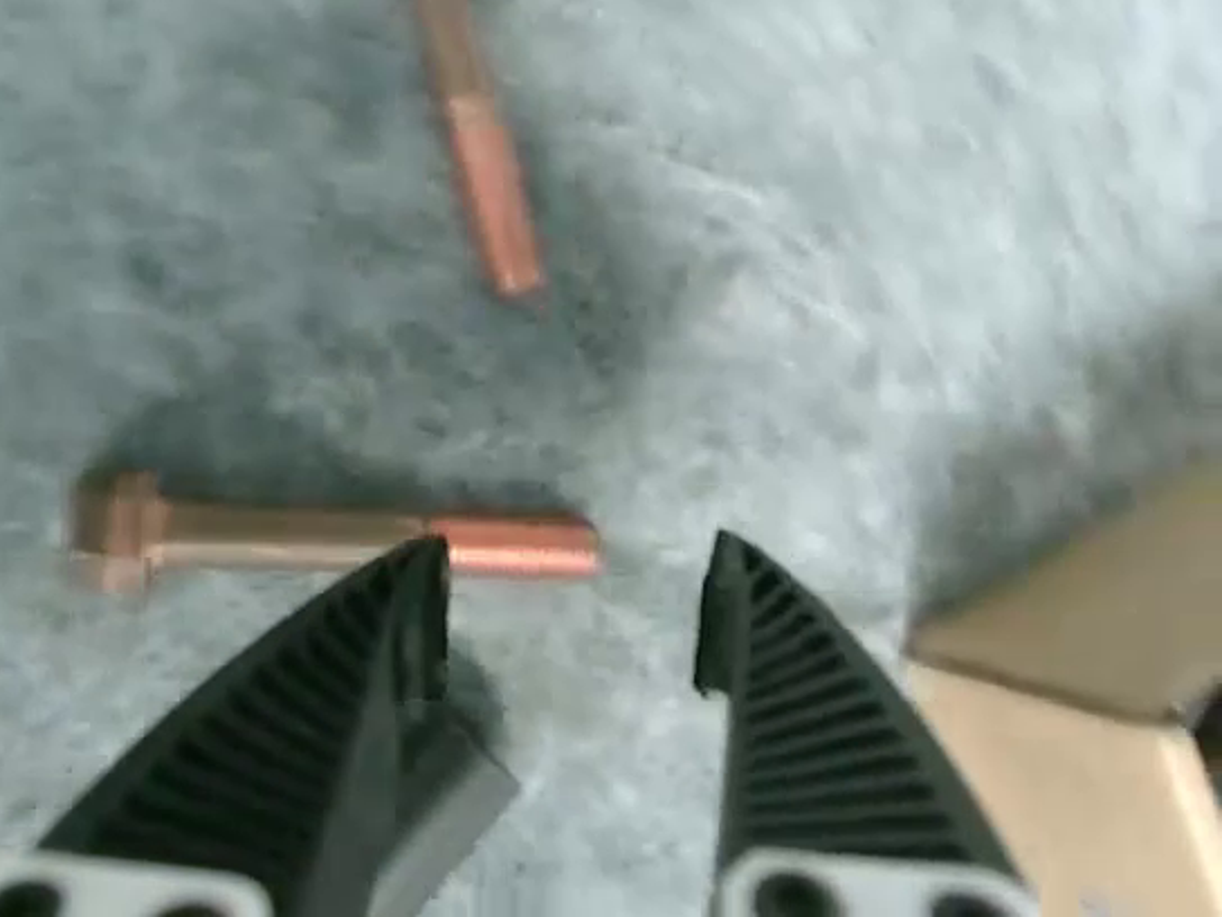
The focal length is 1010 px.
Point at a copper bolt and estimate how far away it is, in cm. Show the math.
Pixel: (131, 533)
Edges: (72, 534), (573, 517)
Apparent span = √((573 - 72)² + (534 - 517)²) = 501 px
Real span ≈ 7.0 cm
Depth = focal length × real span / apparent span = 1010 × 7.0 / 501 = 14.1 cm
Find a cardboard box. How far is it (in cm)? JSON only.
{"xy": [1059, 686], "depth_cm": 15.0}
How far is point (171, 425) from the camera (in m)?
0.140
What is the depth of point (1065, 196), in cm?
18.8
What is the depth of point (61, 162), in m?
0.138
